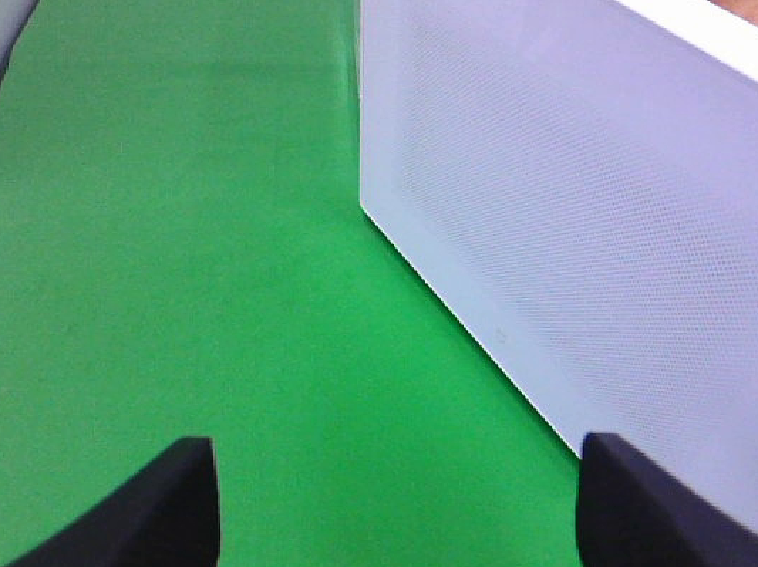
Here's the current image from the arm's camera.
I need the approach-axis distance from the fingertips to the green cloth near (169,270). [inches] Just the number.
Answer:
15.1
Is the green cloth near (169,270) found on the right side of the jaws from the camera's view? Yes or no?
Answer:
no
